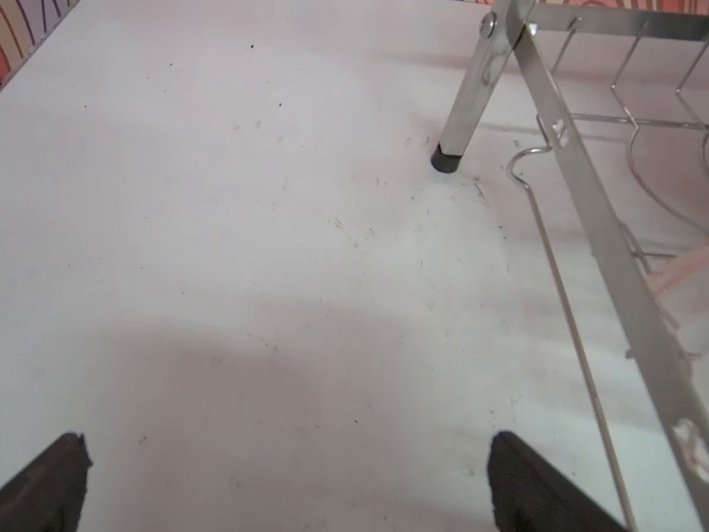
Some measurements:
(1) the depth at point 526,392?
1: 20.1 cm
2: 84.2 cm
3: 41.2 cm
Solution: 1
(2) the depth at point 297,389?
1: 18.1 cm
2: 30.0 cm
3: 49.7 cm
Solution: 1
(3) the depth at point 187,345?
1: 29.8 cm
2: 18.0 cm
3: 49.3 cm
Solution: 2
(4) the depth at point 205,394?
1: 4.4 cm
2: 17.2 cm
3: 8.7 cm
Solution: 2
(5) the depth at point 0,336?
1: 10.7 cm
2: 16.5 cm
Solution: 2
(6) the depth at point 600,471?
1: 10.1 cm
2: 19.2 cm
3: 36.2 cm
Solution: 2
